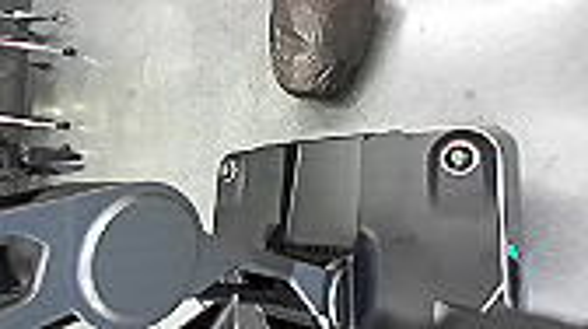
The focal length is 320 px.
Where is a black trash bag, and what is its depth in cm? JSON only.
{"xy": [320, 26], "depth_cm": 76.6}
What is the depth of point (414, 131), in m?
0.571
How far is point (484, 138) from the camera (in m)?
0.494
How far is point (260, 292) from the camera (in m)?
0.521
